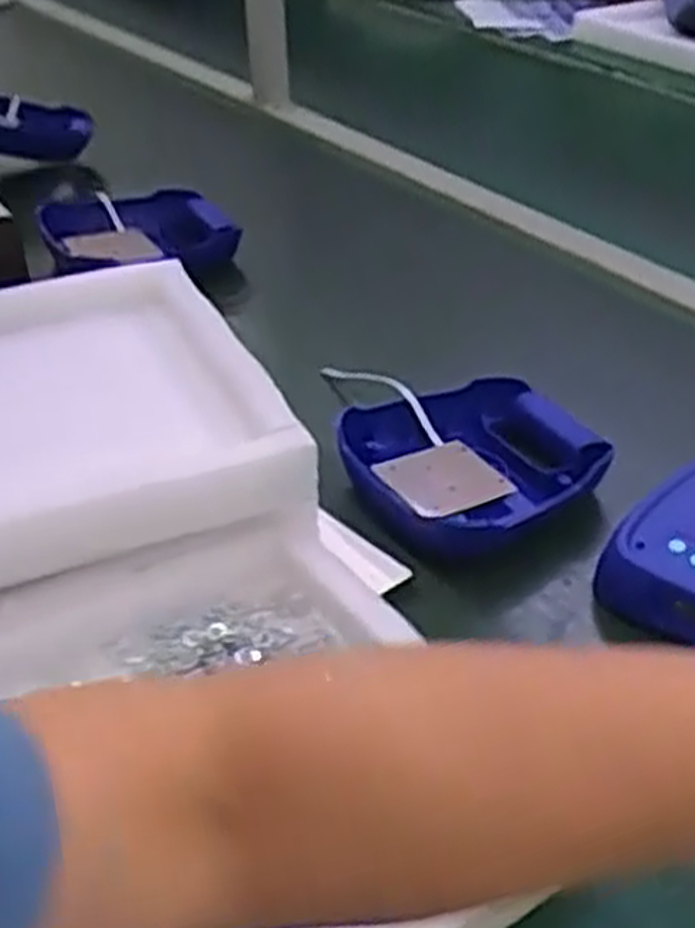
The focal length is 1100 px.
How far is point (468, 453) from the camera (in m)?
0.795
